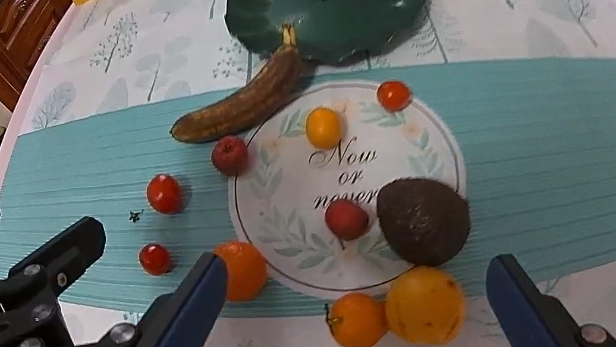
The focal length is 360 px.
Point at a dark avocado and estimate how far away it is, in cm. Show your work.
Location: (423, 219)
Opposite edges: (379, 222), (470, 222)
Size in the image = 470 - 379 = 91 px
Physical size: about 6.2 cm
Distance from the camera = focal length * physical size / size in the image = 360 * 6.2 / 91 = 24.5 cm
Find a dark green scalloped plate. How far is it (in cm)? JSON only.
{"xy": [350, 1], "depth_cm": 41.2}
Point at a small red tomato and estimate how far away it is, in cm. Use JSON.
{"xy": [162, 189], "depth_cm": 28.4}
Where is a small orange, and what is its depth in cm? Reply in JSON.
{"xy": [244, 262], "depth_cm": 24.2}
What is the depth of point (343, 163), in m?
0.313
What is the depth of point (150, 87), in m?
0.380
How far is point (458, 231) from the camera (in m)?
0.231
